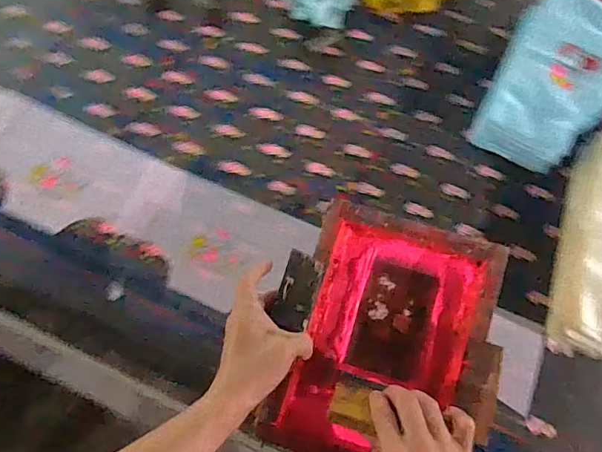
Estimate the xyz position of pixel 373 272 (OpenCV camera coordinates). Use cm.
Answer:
(8.6, 5.5, 54.7)

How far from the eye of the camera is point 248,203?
2.134 ft

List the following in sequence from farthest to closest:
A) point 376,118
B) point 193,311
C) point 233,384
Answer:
point 376,118, point 193,311, point 233,384

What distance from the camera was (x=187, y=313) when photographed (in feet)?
1.98

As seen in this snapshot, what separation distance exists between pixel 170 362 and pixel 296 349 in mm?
206

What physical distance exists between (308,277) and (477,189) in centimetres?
30.9

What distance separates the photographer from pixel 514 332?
605mm

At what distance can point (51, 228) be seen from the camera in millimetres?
651

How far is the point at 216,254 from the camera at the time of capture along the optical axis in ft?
2.06

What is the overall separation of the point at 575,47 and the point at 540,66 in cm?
5.5

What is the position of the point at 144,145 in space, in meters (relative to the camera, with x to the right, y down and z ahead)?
(-0.230, -0.120, 0.676)

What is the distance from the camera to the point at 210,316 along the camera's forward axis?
600mm

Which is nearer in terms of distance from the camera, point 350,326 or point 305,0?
point 350,326

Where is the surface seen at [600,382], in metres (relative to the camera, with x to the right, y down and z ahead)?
(0.378, 0.196, 0.578)

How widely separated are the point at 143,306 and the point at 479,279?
41.7 centimetres

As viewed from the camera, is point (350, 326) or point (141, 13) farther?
point (141, 13)

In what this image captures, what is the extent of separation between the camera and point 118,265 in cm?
62.6

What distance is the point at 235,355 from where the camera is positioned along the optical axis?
0.45 m

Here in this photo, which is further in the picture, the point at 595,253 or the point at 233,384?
the point at 595,253

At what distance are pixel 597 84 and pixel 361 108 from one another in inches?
13.05

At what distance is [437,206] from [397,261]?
15.0 centimetres

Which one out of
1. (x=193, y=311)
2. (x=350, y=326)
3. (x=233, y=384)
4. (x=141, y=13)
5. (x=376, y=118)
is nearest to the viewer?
(x=233, y=384)

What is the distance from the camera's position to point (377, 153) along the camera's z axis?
2.219ft
